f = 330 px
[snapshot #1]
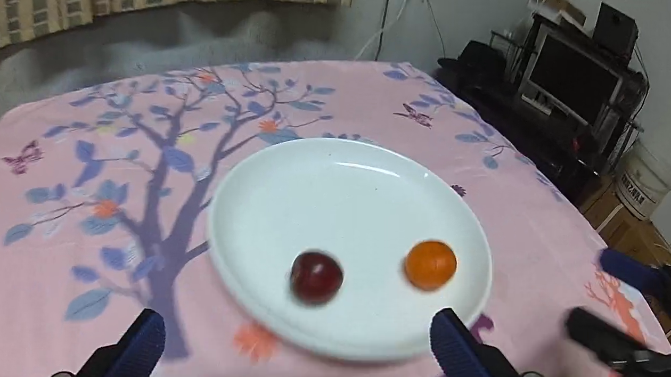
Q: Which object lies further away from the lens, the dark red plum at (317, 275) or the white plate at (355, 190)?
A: The white plate
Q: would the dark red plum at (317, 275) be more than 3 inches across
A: Nope
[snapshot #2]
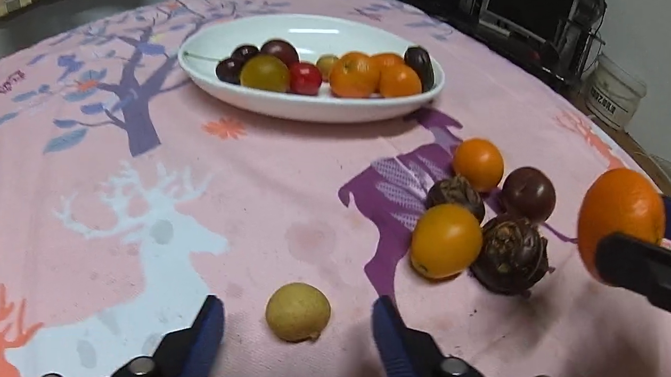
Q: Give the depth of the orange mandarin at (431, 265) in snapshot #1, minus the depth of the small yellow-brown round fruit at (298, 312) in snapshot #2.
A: 4.7 inches
